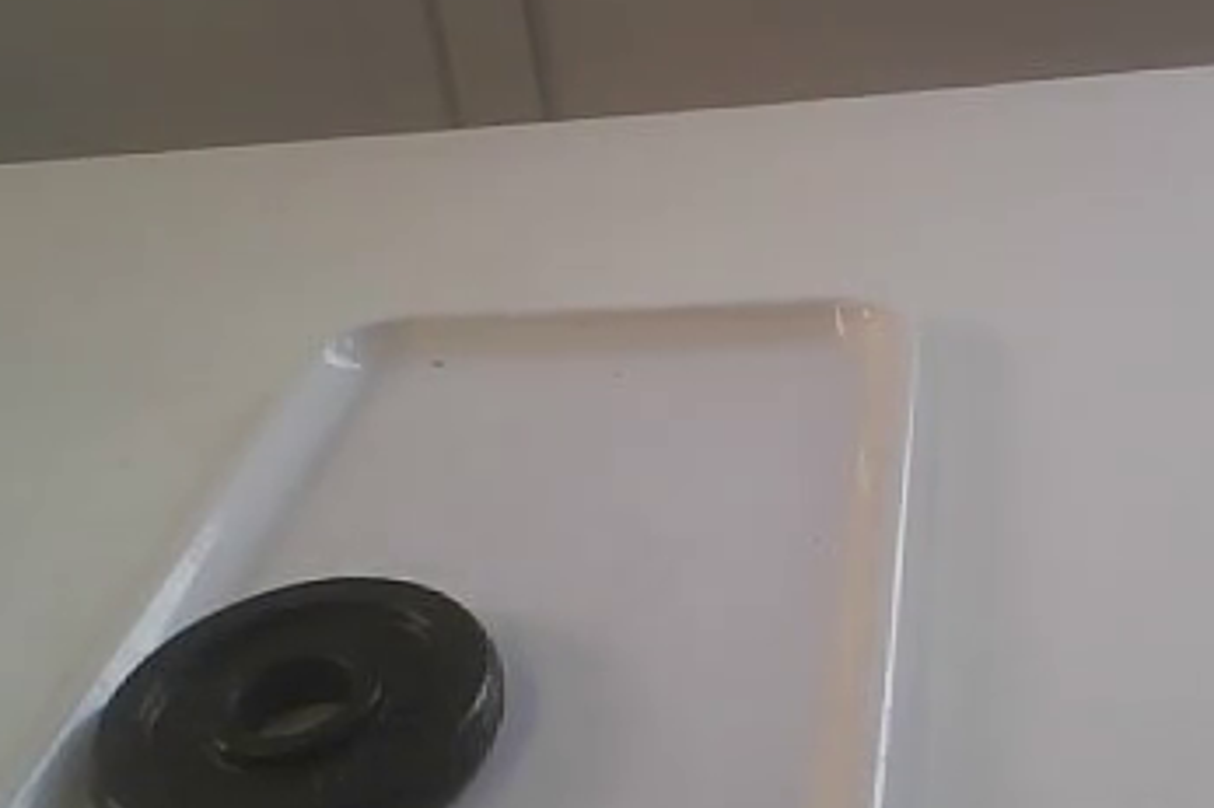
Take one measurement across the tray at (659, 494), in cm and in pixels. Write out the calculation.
Real size ≈ 19.8 cm
Edges: (138, 613), (893, 613)
Size in the image = 893 − 138 = 755 px
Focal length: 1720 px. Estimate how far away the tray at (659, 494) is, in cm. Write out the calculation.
Depth = focal length × real size ÷ size in the image = 1720 × 19.8 ÷ 755 = 45.1 cm
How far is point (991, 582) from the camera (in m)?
0.421
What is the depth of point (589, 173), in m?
0.669
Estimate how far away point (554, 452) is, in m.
0.501
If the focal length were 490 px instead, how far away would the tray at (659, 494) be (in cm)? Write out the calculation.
Depth = focal length × real size ÷ size in the image = 490 × 19.8 ÷ 755 = 12.9 cm
